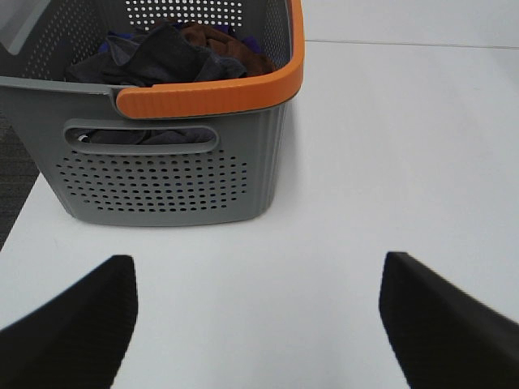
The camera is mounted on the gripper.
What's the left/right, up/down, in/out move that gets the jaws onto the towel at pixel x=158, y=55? Left 10.1 cm, then up 4.1 cm, then forward 34.9 cm.
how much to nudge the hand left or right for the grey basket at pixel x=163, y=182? Left 8.3 cm.
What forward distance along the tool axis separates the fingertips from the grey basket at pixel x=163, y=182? 24.2 cm.
